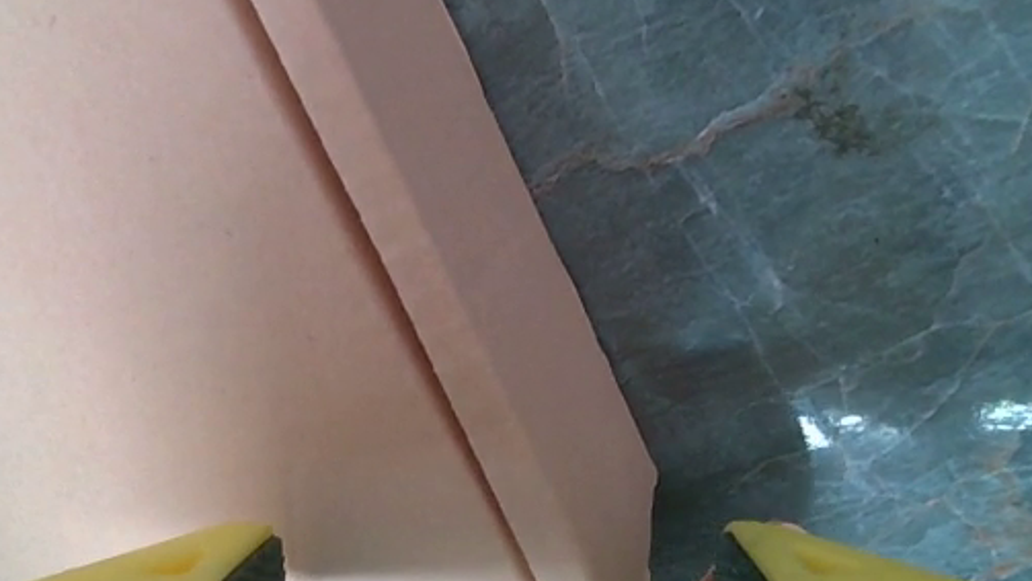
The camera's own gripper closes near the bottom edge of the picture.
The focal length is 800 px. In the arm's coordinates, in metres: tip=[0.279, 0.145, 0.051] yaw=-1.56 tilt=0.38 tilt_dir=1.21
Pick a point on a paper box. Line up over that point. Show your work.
Paper box: at (191, 247)
Where the gripper would land: (497, 558)
Error right in the image ≈ -0.035 m
Error up in the image ≈ 0.036 m
Image right, in the arm's axes = (cos(yaw), sin(yaw)) = (cos(-1.56), sin(-1.56)) = (0.011, -1.000)
Image up, in the arm's axes = (-sin(yaw), cos(yaw)) = (1.000, 0.011)
Move = error right × image right + error up × image up = -0.035 × (0.011, -1.000) + 0.036 × (1.000, 0.011) = (0.036, 0.035) m
Goal = tip + move = (0.279, 0.145) + (0.036, 0.035) = (0.315, 0.180) m
Distance to move = √(0.036² + 0.035²) = 0.050 m
Lined up before the move (within 0.02 m)? 0.050 ≥ 0.02, so no
